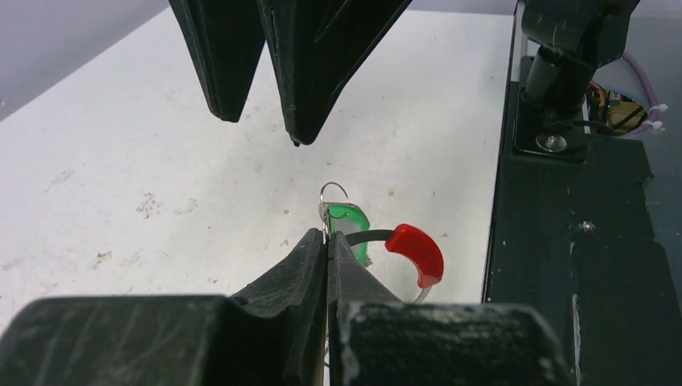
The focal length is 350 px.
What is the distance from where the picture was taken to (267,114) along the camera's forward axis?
0.47 meters

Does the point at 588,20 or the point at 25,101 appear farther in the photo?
the point at 25,101

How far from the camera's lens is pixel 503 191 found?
0.35 m

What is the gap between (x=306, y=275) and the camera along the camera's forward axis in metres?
0.09

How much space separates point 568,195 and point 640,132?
5.46 inches

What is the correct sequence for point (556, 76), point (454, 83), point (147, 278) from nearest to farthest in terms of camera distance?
point (147, 278)
point (556, 76)
point (454, 83)

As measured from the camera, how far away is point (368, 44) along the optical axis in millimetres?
139

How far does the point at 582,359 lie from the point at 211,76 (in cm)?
29.7

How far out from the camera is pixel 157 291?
0.31 meters

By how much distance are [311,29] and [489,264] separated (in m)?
0.26

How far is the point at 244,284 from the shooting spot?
308 mm

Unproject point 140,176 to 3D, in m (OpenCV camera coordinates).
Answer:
(-0.237, -0.025, 0.411)

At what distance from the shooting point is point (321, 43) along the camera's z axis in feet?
0.40

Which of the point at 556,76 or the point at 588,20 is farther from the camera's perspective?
the point at 556,76

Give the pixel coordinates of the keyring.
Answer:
(414,251)

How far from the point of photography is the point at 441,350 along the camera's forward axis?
3.0 centimetres

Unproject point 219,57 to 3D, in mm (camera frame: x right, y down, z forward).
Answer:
(-51, -59, 147)

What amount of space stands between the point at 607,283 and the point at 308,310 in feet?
0.98
